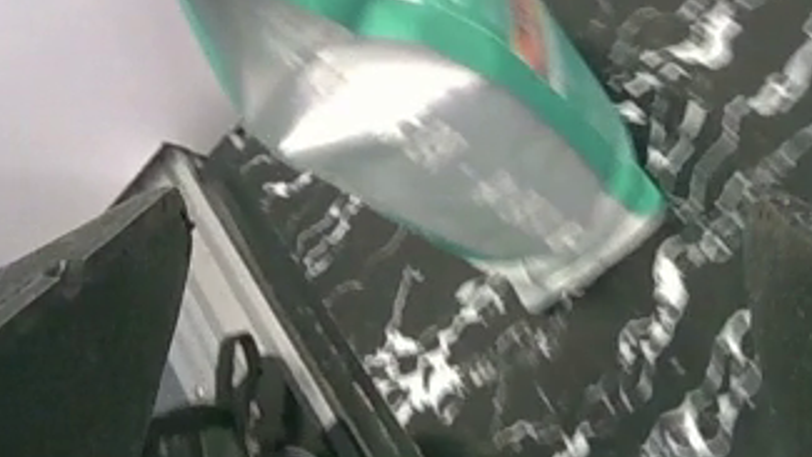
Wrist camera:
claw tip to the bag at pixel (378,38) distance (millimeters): 230
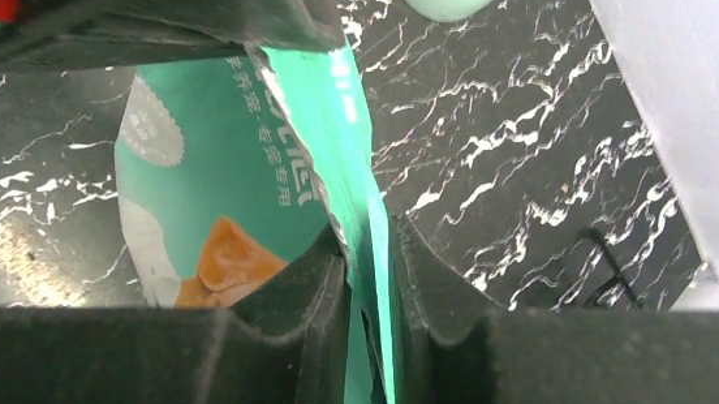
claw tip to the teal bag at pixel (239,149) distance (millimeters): 66
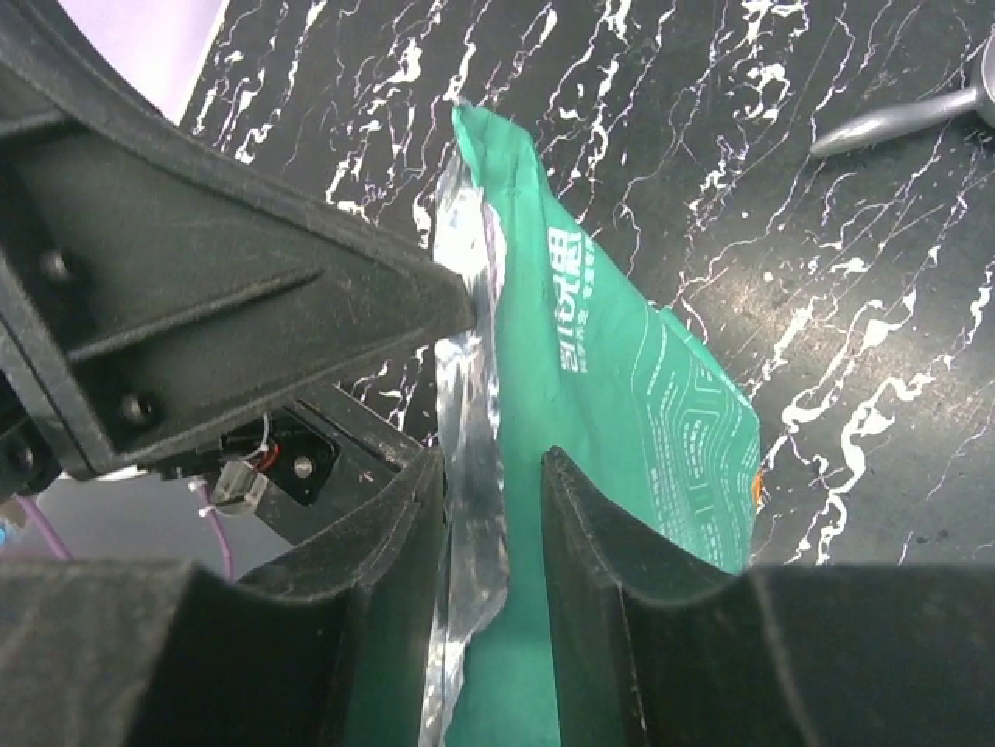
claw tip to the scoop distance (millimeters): 377
